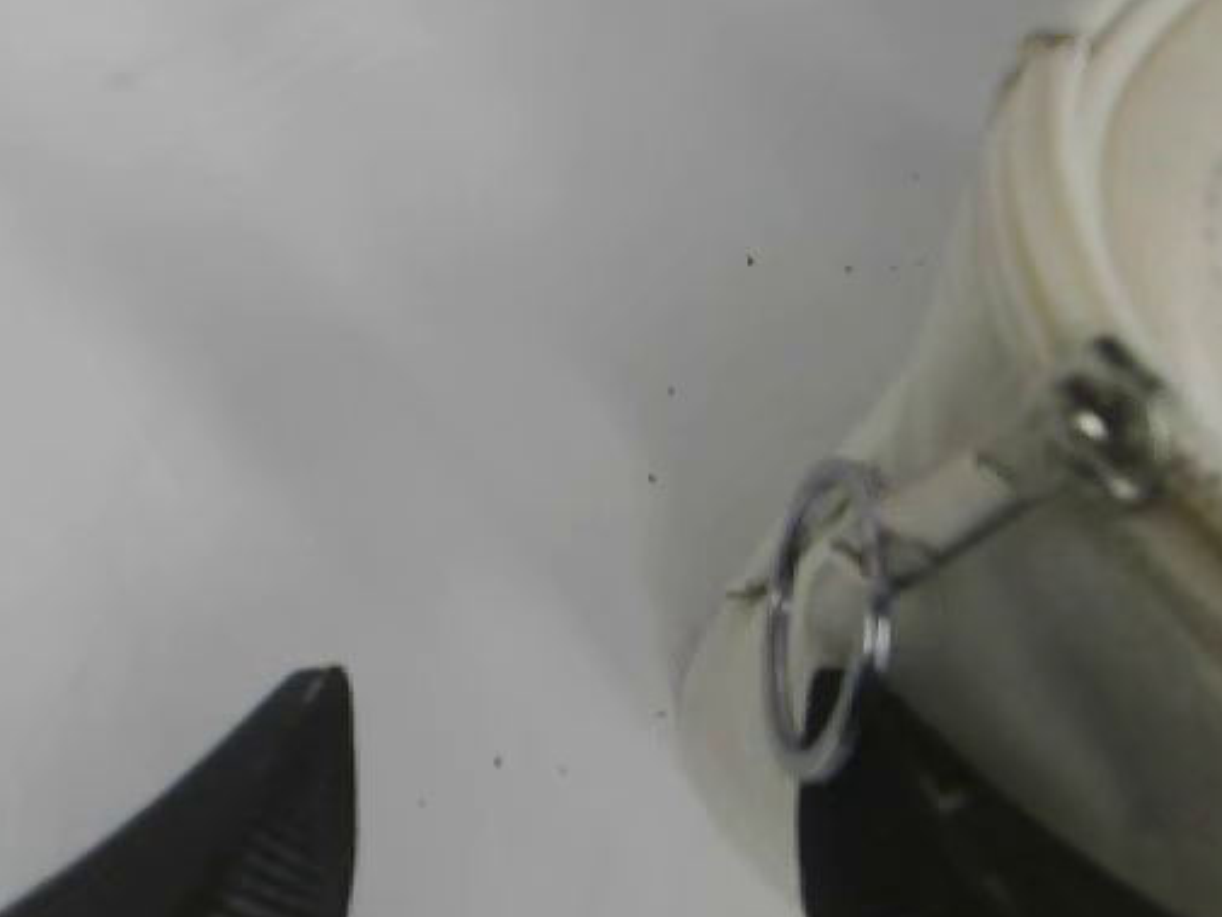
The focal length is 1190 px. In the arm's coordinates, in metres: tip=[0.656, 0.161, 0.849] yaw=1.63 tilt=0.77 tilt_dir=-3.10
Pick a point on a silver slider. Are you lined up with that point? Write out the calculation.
Silver slider: pixel (1107, 424)
Going straight down, the gripper lands at: (552, 816)
Gap right in the image ≈ 0.033 m
Gap up in the image ≈ 0.014 m
Image right, in the arm's axes = (cos(yaw), sin(yaw)) = (cos(1.63), sin(1.63)) = (-0.059, 0.998)
Image up, in the arm's axes = (-sin(yaw), cos(yaw)) = (-0.998, -0.059)
Move = gap right × image right + gap up × image up = 0.033 × (-0.059, 0.998) + 0.014 × (-0.998, -0.059) = (-0.016, 0.032) m
New position = tip + move = (0.656, 0.161) + (-0.016, 0.032) = (0.640, 0.193) m
Length of the move = √((-0.016)² + 0.032²) = 0.036 m
Lined up (within 0.02 m)? 0.036 ≥ 0.02, so no
